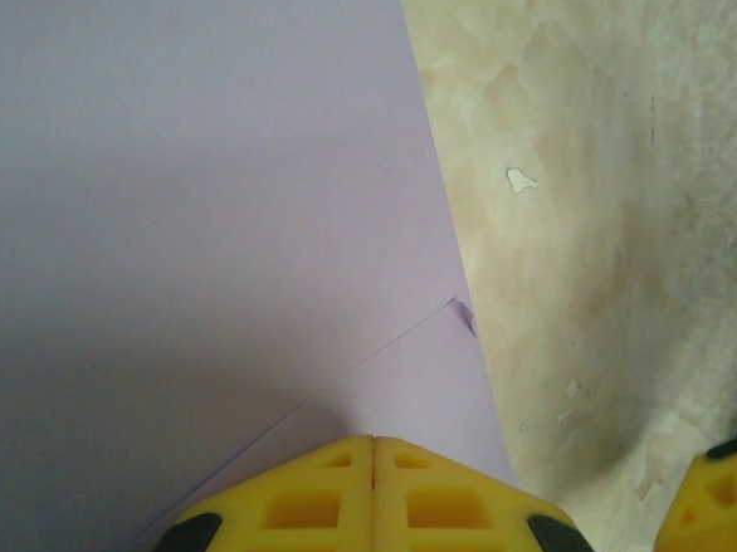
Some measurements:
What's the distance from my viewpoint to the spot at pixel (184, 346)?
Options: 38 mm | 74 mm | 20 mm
74 mm
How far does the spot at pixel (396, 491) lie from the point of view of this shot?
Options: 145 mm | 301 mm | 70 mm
70 mm
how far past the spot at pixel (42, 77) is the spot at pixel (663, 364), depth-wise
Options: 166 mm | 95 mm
166 mm
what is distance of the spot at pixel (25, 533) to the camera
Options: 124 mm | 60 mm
60 mm
